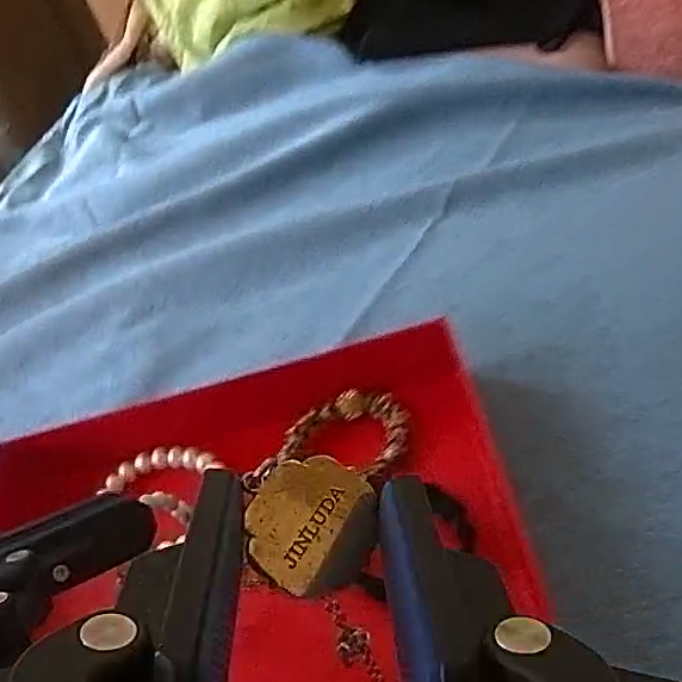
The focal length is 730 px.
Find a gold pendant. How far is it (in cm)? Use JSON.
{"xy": [314, 510], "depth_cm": 11.7}
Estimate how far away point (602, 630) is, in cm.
22.3
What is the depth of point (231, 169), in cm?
54.1
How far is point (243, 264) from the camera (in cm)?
45.8
